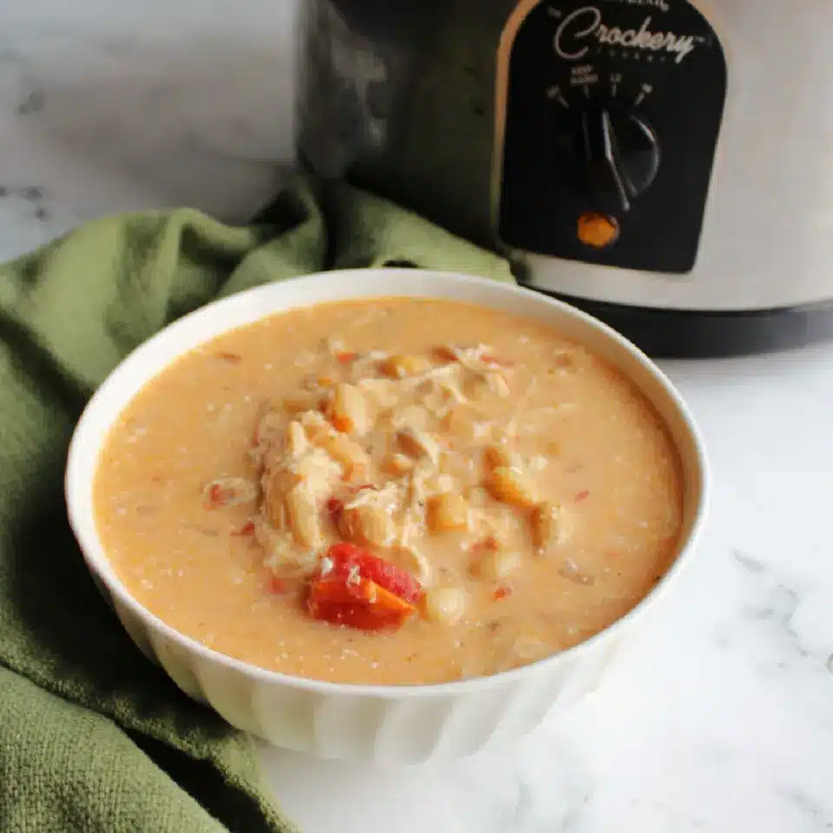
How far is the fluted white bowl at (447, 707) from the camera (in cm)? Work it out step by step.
Edge pixels: (64, 498), (706, 498)
Actual size ≈ 17.5 cm
Size in pixels = 706 - 64 = 642 px
Focal length ≈ 1810 px
Depth = focal length * actual size / size in pixels = 1810 * 17.5 / 642 = 49.3 cm
